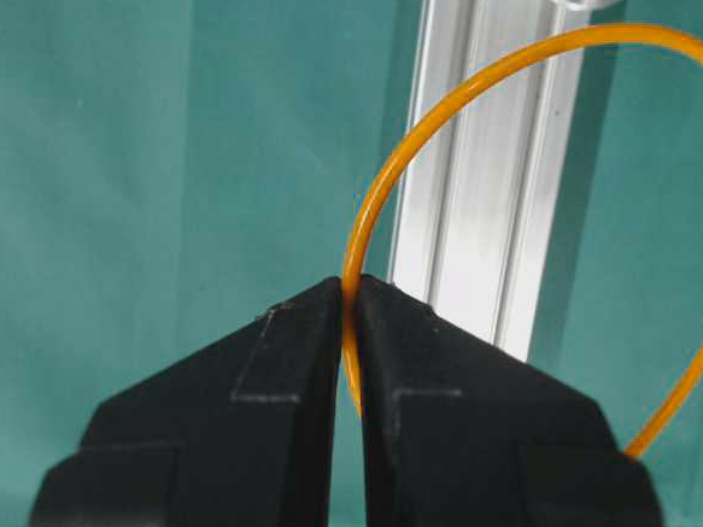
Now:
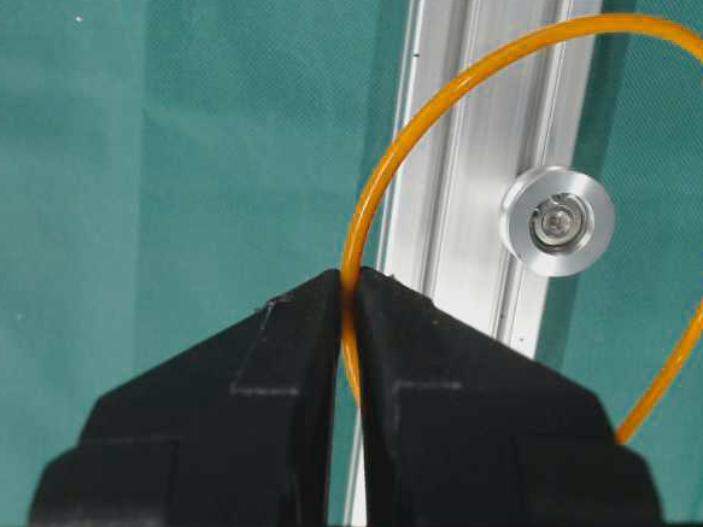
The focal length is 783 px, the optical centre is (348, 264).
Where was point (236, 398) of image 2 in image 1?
on the gripper
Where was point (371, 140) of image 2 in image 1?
out of view
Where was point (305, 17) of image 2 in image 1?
out of view
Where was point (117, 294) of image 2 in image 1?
[154, 55]
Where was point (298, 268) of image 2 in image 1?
[329, 28]
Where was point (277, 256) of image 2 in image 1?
[309, 15]
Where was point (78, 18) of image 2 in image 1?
out of view
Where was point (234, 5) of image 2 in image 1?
out of view
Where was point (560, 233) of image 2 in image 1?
out of view
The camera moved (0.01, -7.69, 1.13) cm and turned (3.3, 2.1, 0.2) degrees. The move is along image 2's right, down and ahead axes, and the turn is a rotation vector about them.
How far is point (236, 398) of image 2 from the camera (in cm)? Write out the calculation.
In image 1: it moves with the camera, so can't triangulate
Estimated depth ≈ 8.2 cm
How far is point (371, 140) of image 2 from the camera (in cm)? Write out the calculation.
In image 1: out of view, so can't triangulate
Estimated depth ≈ 28.9 cm
